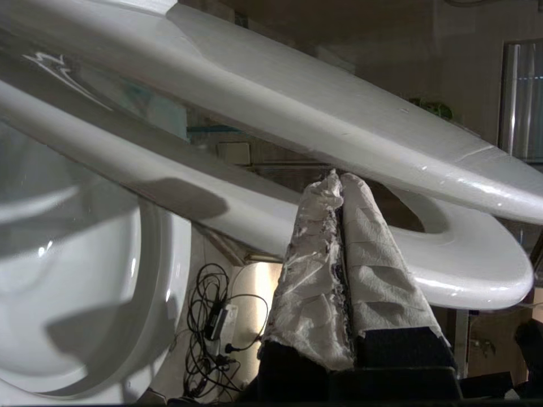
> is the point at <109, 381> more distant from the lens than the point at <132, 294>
No.
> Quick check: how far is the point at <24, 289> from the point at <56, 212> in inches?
Roughly 4.4 inches.
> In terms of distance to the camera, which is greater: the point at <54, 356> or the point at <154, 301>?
The point at <154, 301>.
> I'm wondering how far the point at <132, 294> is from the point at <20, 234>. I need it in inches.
Roughly 6.6 inches.
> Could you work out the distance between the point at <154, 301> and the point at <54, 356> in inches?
Roughly 5.2 inches.
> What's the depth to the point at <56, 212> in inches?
Roughly 21.9 inches.
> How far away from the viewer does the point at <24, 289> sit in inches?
Roughly 19.8 inches.
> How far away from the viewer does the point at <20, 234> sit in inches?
Roughly 20.7 inches.
